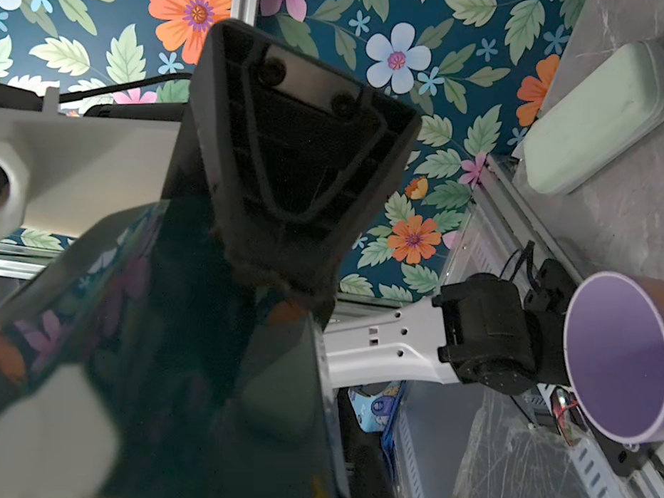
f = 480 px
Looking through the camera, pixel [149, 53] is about 597 millimetres away.
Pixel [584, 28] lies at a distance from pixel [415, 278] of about 445 millimetres.
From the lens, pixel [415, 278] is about 838 millimetres away.
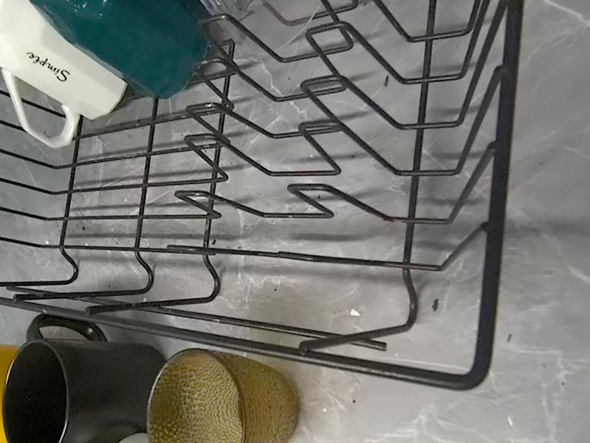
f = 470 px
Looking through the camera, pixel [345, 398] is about 285 millimetres away.
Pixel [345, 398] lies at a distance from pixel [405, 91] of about 183 millimetres.
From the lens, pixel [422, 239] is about 287 millimetres away.
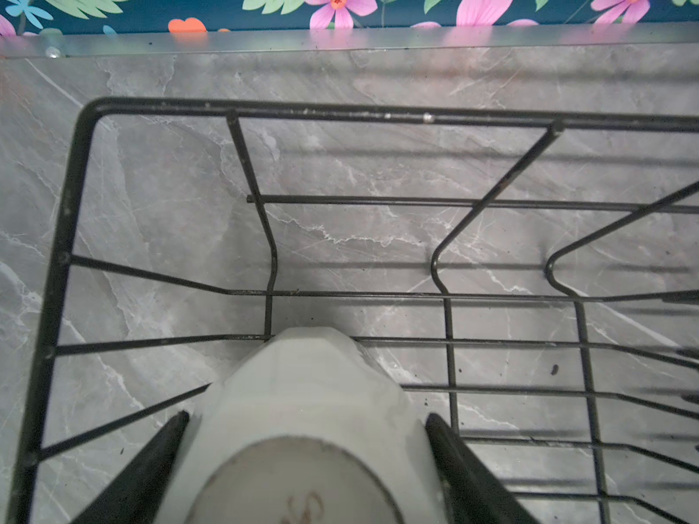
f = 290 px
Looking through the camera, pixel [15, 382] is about 161 millimetres away.
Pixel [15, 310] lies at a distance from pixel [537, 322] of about 356 millimetres.
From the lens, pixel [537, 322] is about 217 millimetres away.
